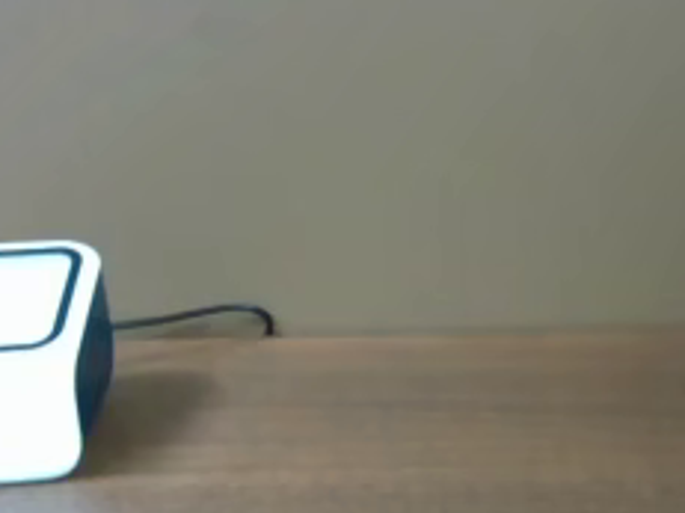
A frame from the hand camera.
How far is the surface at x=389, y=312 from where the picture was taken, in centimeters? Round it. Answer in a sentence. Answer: The surface at x=389, y=312 sits 63 centimeters from the camera.
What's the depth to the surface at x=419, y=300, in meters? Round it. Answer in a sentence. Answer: The surface at x=419, y=300 is at a depth of 0.63 meters.
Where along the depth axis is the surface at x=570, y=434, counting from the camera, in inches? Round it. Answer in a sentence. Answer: Measured from the camera, the surface at x=570, y=434 is 19 inches away.
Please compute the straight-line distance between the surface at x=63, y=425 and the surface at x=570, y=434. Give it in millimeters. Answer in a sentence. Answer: Measured in 3D, the distance from the surface at x=63, y=425 to the surface at x=570, y=434 is 254 millimeters.
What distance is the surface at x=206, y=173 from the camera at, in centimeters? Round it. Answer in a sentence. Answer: The distance between the lens and the surface at x=206, y=173 is 61 centimeters.
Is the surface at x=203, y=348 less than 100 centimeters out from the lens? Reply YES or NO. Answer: YES
